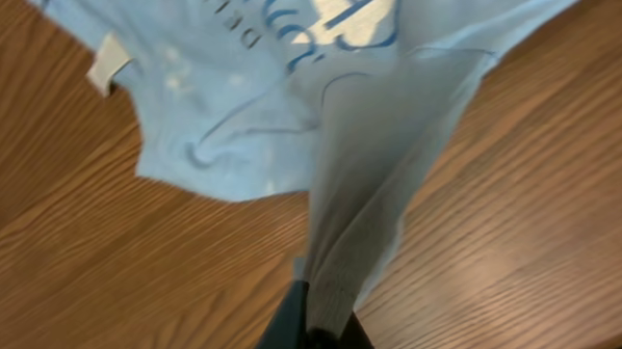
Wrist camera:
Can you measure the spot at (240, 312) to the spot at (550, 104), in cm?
30.0 cm
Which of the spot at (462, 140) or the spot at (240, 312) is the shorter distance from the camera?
The spot at (462, 140)
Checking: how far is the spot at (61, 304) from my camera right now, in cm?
32.7 cm
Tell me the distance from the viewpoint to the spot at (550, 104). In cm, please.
24.1 cm
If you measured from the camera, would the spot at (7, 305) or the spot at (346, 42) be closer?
The spot at (346, 42)
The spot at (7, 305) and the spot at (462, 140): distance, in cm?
45.1 cm
